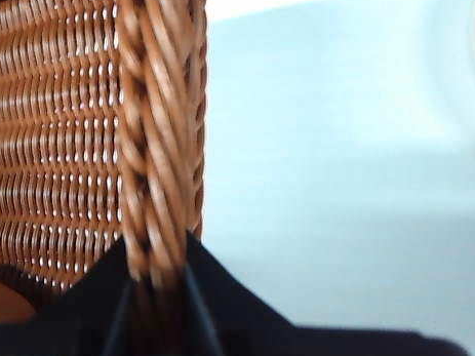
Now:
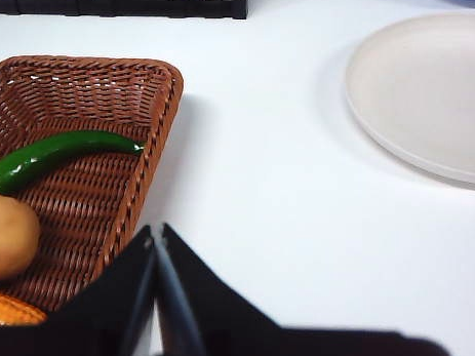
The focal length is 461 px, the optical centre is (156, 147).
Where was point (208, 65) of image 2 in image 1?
[260, 35]
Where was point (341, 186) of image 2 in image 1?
out of view
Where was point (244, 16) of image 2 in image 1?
out of view
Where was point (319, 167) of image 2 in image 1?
[447, 189]
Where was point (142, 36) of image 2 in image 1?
hidden
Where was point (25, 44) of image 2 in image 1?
hidden
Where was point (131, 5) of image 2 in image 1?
out of view
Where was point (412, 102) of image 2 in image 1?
out of view
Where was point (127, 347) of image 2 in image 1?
on the gripper
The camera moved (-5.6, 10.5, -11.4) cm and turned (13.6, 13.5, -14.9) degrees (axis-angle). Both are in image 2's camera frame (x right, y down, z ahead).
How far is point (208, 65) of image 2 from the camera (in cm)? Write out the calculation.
Same point in image 1: (260, 35)
Lens distortion: small
Corrected for the turn = (260, 35) rotated by (-13.6, -13.5, 14.9) degrees = (159, 162)
Parallax in y = 162 - 65 = 97 px
Pixels from centre = 162 - 147 = 15 px
Depth = (focal length * move down - pixels from centre * move ahead) / parallax = (461 * 10.5 - 15 * (-11.4)) / 97 = (4840.5 - (-171)) / 97 = 5011.5 / 97 = 51.7 cm
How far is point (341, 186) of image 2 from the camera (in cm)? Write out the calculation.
Same point in image 1: out of view, so can't triangulate
Depth: about 37.7 cm
